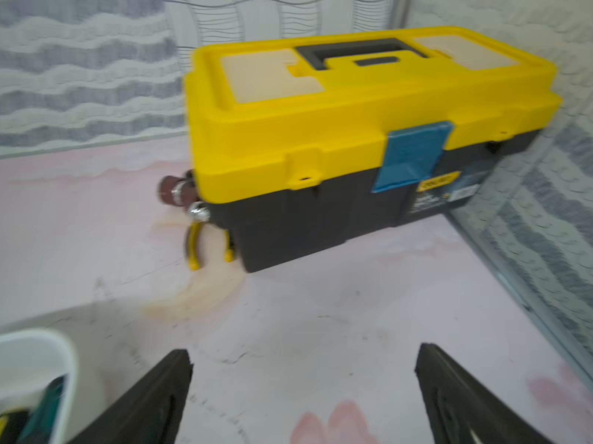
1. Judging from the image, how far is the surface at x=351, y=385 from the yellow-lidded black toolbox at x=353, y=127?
It comes to 21.0 cm.
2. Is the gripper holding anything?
No, it's empty.
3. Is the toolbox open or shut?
Shut.
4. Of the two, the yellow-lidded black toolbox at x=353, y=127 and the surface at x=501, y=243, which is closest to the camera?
Looks like the yellow-lidded black toolbox at x=353, y=127.
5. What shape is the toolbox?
It is a long rectangular box.
